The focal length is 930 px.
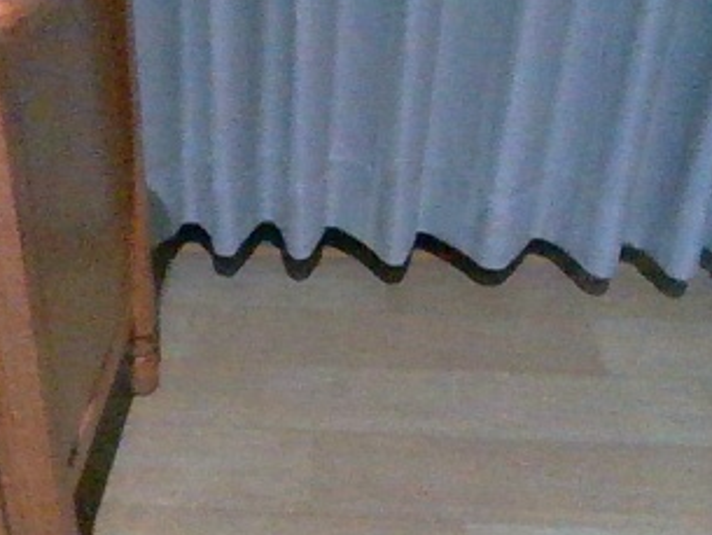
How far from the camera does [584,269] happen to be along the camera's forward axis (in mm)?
1263

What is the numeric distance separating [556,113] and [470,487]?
1.594 feet

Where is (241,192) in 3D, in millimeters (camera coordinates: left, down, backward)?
(146, -93, -1179)

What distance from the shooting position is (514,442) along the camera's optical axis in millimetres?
988

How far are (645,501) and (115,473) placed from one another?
1.705 ft

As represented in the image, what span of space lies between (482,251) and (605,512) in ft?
1.452

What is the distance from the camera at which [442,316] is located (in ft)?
3.956

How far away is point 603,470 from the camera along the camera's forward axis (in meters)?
0.955

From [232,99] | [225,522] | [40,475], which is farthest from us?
[232,99]

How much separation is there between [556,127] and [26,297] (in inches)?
31.38

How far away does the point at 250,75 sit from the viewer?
110.9 centimetres

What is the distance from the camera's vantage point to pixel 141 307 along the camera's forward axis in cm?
94.1

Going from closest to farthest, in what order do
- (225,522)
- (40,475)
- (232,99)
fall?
1. (40,475)
2. (225,522)
3. (232,99)

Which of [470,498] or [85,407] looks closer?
[85,407]

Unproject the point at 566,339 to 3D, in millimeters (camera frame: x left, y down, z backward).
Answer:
(-258, 91, -1171)

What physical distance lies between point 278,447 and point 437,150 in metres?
0.438

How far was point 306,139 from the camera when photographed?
112.0 cm

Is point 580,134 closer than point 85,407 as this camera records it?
No

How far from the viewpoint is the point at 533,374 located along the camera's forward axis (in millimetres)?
1101

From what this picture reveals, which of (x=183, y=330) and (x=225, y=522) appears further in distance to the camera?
(x=183, y=330)

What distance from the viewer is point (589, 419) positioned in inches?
40.67

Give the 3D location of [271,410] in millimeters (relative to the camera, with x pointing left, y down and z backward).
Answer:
(93, 157, -1011)

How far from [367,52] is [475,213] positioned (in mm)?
263
